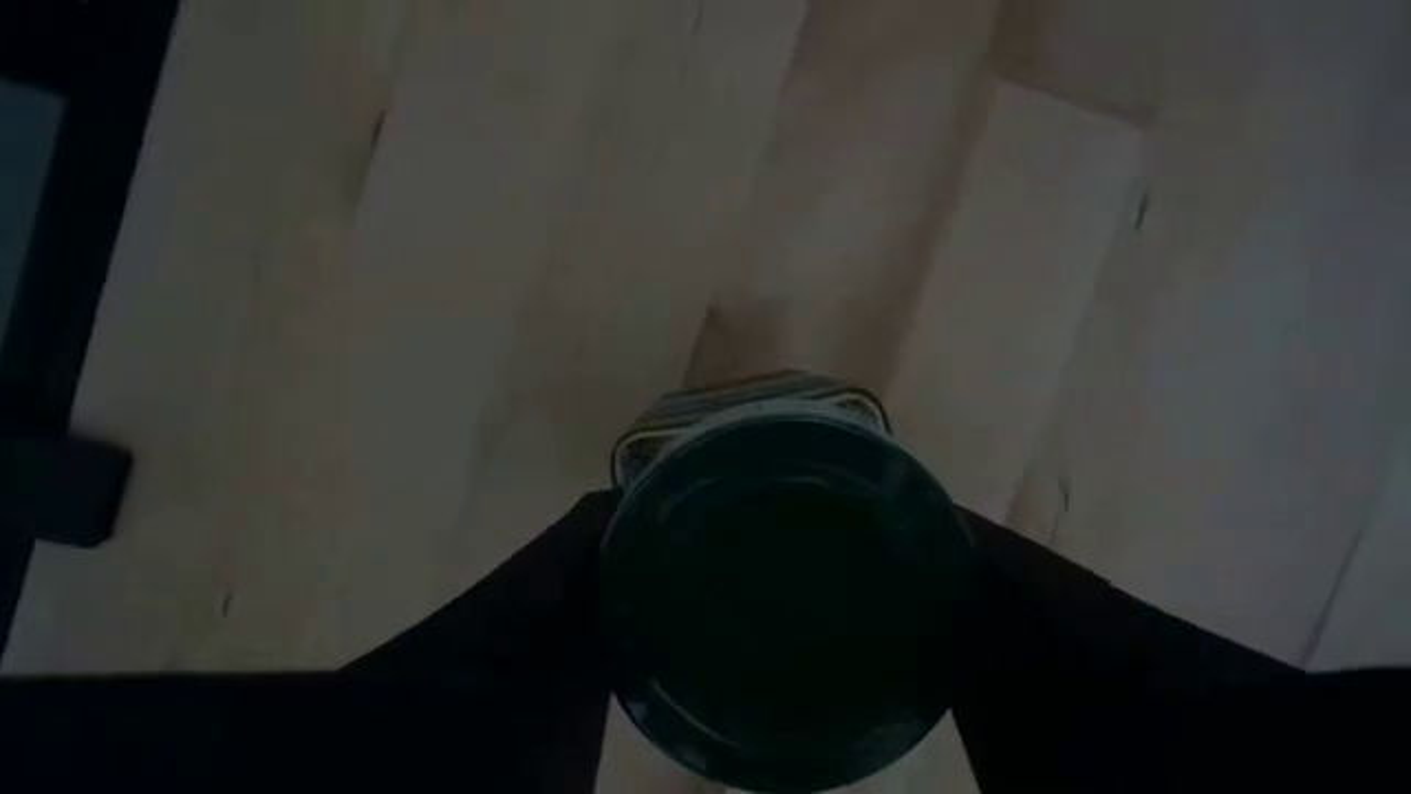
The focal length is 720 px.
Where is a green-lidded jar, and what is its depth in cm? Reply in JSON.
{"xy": [785, 578], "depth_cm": 8.1}
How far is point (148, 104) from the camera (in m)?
0.18
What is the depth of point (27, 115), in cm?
17.6
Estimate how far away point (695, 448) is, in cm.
8.1
